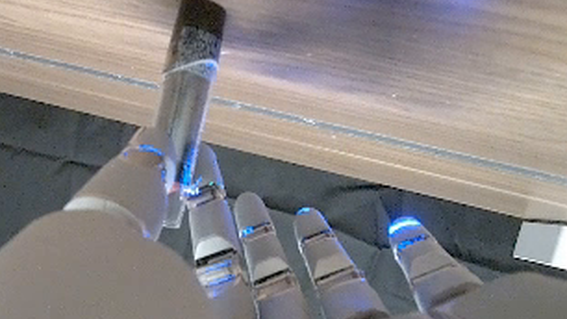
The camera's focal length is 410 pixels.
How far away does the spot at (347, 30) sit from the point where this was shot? about 0.161 m
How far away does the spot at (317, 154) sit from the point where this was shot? about 0.453 m
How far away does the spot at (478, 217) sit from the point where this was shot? about 0.680 m
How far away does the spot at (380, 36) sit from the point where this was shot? about 0.162 m
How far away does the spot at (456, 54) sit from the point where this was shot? about 0.165 m
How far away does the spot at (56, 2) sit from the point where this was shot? about 0.179 m
